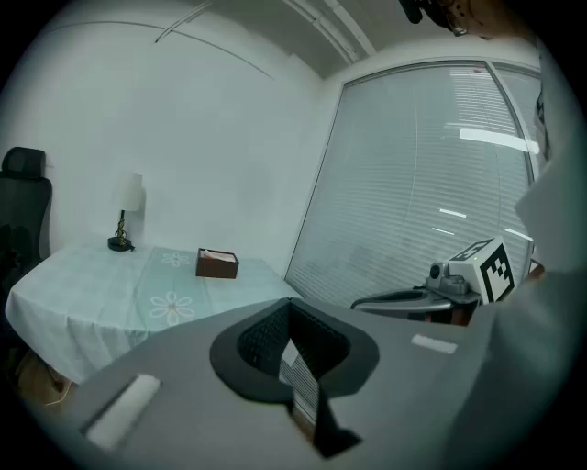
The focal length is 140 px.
[INFO] the point at <250, 125> or the point at <356, 267> in front: the point at <356, 267>
[INFO] the point at <328, 184> observed depth: 785 millimeters
[INFO] measured distance the point at <380, 278> to the point at <328, 184>: 579 millimeters
